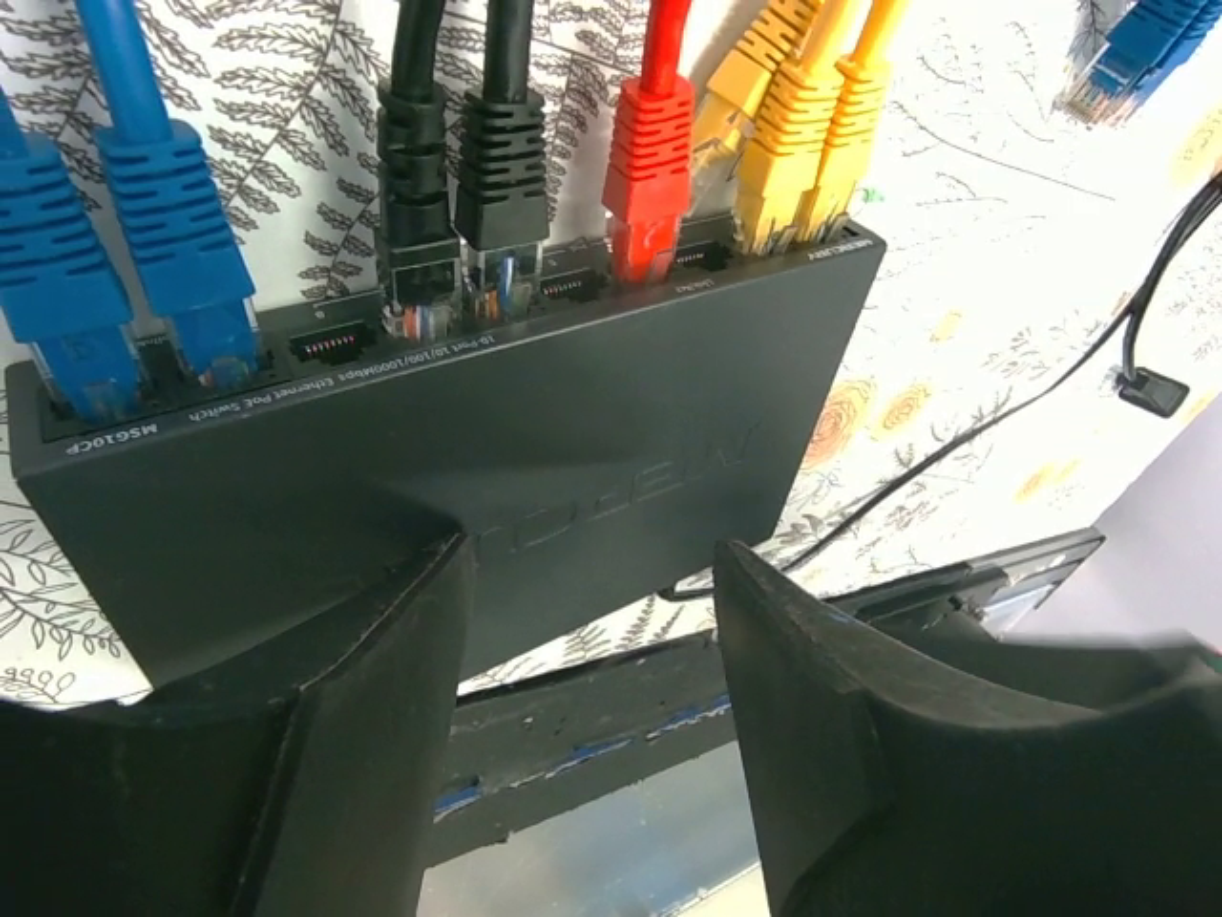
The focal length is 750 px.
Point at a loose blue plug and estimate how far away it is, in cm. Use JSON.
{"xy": [1146, 46], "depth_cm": 18.0}
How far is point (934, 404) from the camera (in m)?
0.290
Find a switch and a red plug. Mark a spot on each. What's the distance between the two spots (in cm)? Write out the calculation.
Switch: pixel (478, 440), depth ~ 13.0 cm
Red plug: pixel (648, 165), depth ~ 12.2 cm
Gap in the image plane ~ 5.3 cm
Depth gap = 13.0 - 12.2 = 0.8 cm
Distance = sqrt(gap in the image plane**2 + depth gap**2) = sqrt(5.3**2 + 0.8**2) = 5.4 cm
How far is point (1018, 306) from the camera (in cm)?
27.4
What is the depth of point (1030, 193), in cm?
22.7
